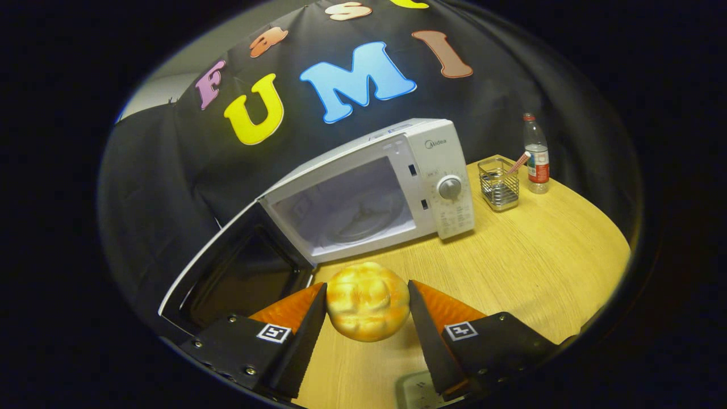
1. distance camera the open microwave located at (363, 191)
55.0 centimetres
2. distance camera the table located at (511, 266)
22.3 centimetres
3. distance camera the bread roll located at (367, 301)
11.1 centimetres
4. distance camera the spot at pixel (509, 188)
31.5 centimetres
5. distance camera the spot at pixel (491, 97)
41.9 centimetres
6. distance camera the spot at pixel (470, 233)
32.9 centimetres
